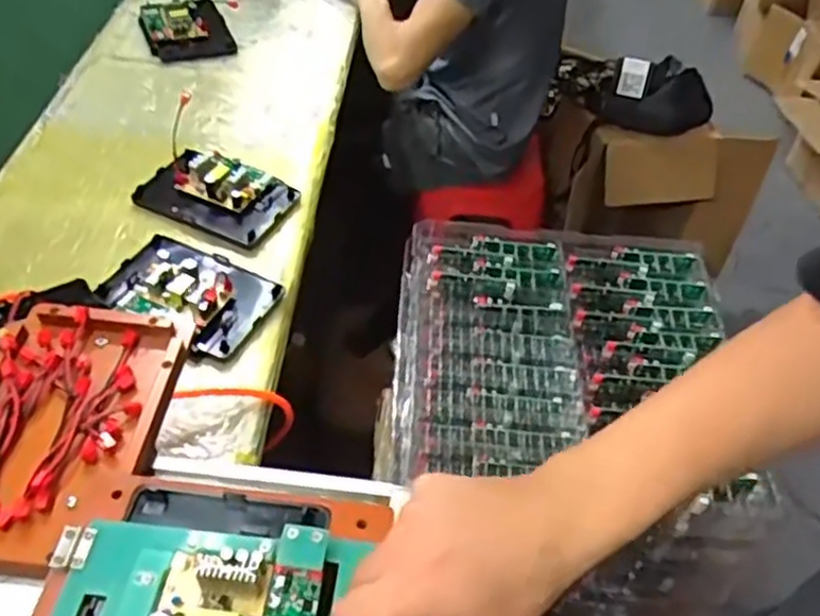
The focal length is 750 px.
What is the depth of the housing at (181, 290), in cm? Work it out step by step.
Edges: (125, 260), (251, 335)
Actual size ≈ 16.9 cm
Size in the image = √((251 − 125)² + (335 − 260)²) = 147 px
Distance = focal length × actual size / size in the image = 750 × 16.9 / 147 = 86.2 cm
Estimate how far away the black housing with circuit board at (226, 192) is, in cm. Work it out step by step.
Edges: (157, 170), (282, 219)
Actual size ≈ 17.8 cm
Size in the image = √((282 − 157)² + (219 − 170)²) = 134 px
Distance = focal length × actual size / size in the image = 750 × 17.8 / 134 = 99.6 cm
